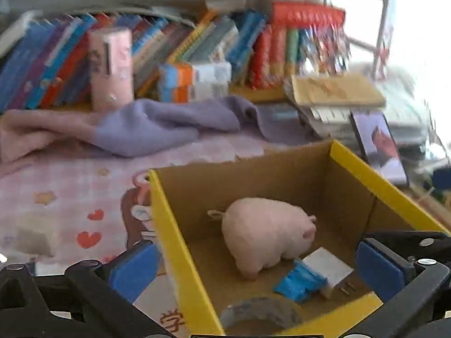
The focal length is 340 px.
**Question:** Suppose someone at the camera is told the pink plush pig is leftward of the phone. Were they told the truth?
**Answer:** yes

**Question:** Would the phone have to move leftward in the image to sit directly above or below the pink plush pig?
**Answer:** yes

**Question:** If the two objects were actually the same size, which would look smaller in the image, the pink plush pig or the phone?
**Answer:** the phone

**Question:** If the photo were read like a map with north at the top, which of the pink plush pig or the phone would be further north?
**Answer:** the phone

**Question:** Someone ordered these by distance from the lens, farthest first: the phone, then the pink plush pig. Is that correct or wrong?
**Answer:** correct

